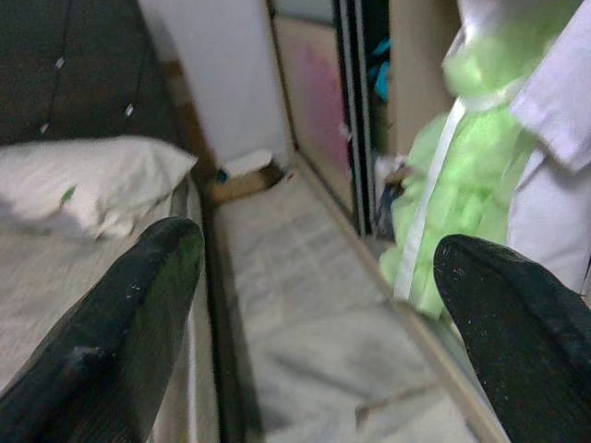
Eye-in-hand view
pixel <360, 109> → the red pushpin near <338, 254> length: Not found.
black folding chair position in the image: Black folding chair not visible.
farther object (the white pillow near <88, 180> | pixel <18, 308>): The white pillow near <88, 180>.
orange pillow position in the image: Not in view.
